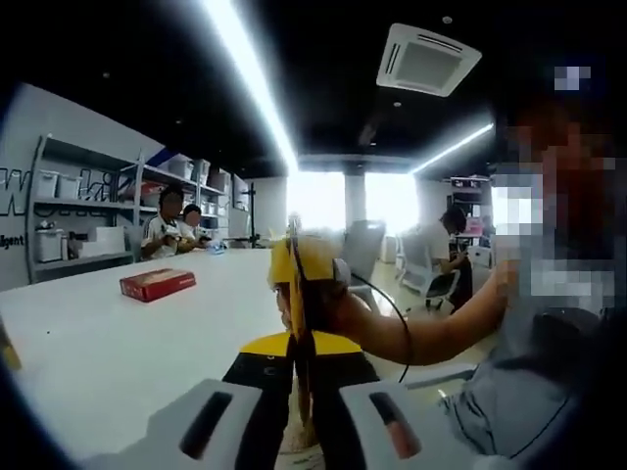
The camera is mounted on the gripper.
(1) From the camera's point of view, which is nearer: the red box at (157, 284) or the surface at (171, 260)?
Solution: The red box at (157, 284).
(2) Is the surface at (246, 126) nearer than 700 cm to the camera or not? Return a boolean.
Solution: true
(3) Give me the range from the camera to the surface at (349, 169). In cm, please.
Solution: The surface at (349, 169) sits about 516.6 cm away.
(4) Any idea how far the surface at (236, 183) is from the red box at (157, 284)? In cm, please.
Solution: I'd say 185.4 cm.
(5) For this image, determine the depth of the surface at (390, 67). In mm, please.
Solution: The camera is 1433 mm from the surface at (390, 67).
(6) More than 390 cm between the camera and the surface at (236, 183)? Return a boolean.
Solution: false
